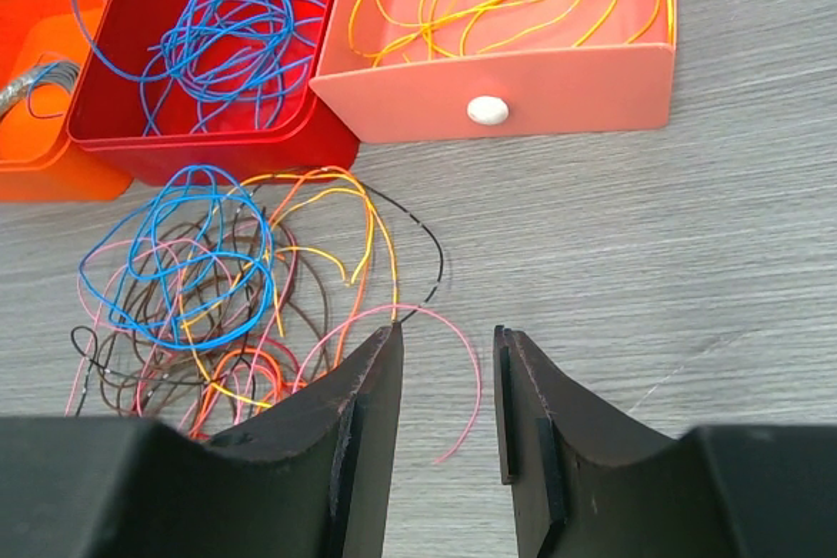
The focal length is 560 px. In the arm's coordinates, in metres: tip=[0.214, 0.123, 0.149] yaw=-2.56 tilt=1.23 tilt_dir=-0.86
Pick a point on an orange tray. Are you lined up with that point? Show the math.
Orange tray: at (43, 166)
Going straight down, the gripper lands at: (545, 405)
Offset right in the picture ≈ -0.314 m
Offset up in the picture ≈ 0.155 m
Picture right, in the arm's axes = (cos(yaw), sin(yaw)) = (cos(-2.56), sin(-2.56)) = (-0.836, -0.549)
Picture up, in the arm's axes = (-sin(yaw), cos(yaw)) = (0.549, -0.836)
Move = offset right × picture right + offset up × picture up = -0.314 × (-0.836, -0.549) + 0.155 × (0.549, -0.836) = (0.348, 0.043) m
Target = tip + move = (0.214, 0.123) + (0.348, 0.043) = (0.562, 0.166) m
Distance to move = √(0.348² + 0.043²) = 0.351 m
Lined up (within 0.02 m)? 0.351 ≥ 0.02, so no
